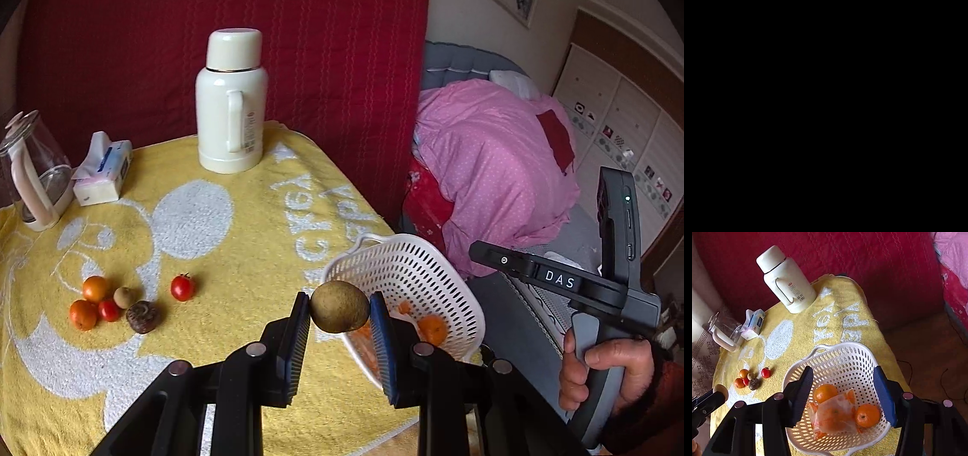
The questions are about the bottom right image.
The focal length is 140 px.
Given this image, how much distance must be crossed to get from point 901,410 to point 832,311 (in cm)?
36.3

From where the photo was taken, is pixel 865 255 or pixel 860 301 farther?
pixel 865 255

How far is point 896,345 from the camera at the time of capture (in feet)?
3.242

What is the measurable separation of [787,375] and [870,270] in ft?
2.771

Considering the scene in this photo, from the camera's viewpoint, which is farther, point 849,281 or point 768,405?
point 849,281

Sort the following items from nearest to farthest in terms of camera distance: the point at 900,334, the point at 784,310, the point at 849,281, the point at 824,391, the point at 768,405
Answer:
the point at 768,405, the point at 824,391, the point at 849,281, the point at 784,310, the point at 900,334

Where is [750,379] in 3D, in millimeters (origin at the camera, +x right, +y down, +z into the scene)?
(-251, 116, 384)

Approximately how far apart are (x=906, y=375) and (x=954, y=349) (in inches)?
17.19

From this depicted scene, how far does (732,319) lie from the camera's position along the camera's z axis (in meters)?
0.570

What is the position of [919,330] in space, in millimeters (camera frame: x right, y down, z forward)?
(708, -100, 955)

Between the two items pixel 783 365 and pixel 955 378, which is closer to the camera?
pixel 783 365

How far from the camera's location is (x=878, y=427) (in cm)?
17.2

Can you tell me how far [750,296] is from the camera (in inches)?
38.79

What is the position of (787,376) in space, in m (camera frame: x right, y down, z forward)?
(-0.079, 0.061, 0.248)

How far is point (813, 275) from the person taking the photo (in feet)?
2.850

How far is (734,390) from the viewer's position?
0.442 m

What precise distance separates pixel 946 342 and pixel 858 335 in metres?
0.923

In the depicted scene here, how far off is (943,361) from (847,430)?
931 mm

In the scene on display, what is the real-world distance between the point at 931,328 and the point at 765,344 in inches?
44.74

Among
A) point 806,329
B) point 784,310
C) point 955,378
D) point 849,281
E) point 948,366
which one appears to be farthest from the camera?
point 948,366

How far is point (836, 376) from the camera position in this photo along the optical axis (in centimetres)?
26.6

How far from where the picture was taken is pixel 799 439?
0.609ft

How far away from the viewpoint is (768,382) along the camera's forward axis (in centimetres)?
36.9
